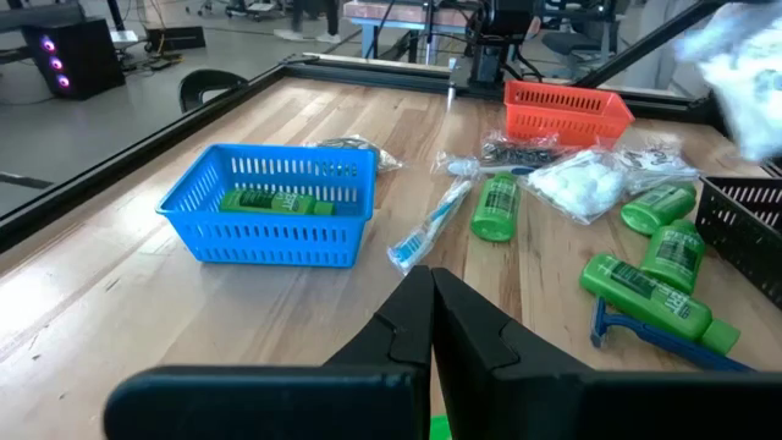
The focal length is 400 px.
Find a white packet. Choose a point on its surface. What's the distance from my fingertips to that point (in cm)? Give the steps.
Where the fingertips would meet: at (430, 293), depth ≈ 11.0 cm
White packet: at (579, 183), depth ≈ 40.1 cm
Forward = object depth - fingertip depth = 40.1 - 11.0 = 29.1 cm
Right of the fingertips ≈ 17.9 cm
Down from the fingertips ≈ -6.0 cm
Total distance = √(forward² + right² + down²) = √(29.1² + 17.9² + (-6.0)²) = 34.7 cm
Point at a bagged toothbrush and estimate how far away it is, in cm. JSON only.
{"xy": [411, 249], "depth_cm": 32.5}
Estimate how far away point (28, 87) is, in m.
3.009
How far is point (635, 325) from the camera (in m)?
0.268
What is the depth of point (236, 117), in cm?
57.5
